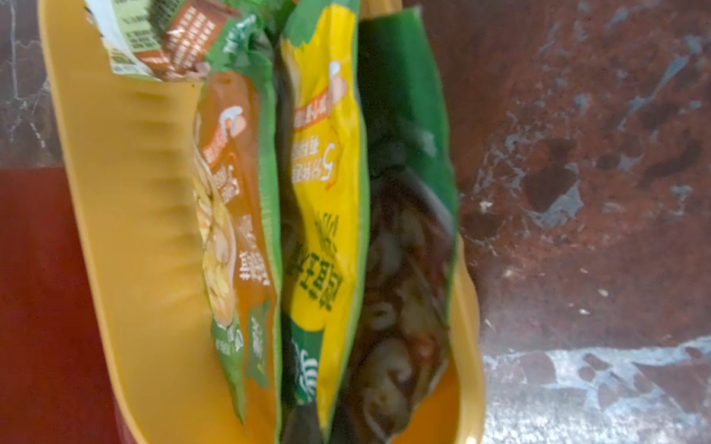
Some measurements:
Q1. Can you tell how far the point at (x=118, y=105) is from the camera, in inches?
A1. 7.4 inches.

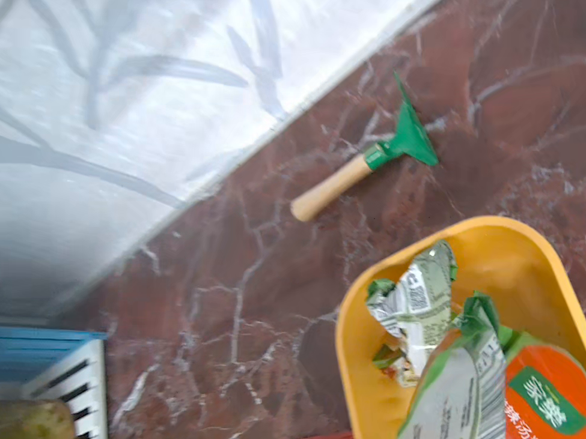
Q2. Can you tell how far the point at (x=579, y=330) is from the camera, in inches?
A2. 7.4 inches.

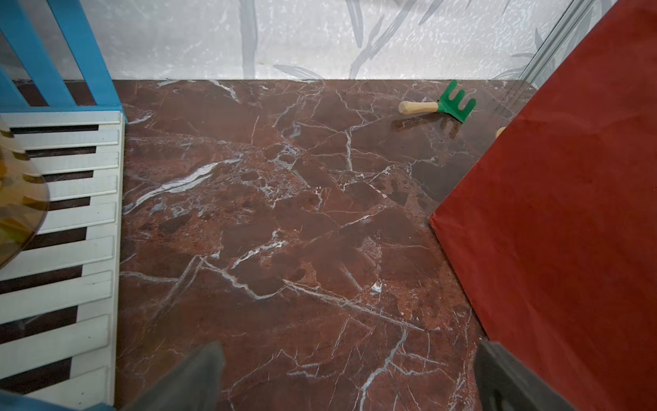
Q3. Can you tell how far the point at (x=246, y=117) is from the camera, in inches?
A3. 14.9 inches.

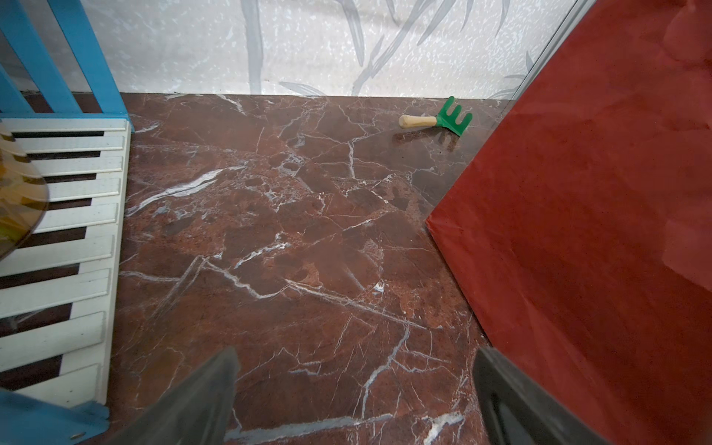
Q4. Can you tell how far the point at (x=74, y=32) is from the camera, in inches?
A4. 8.8 inches.

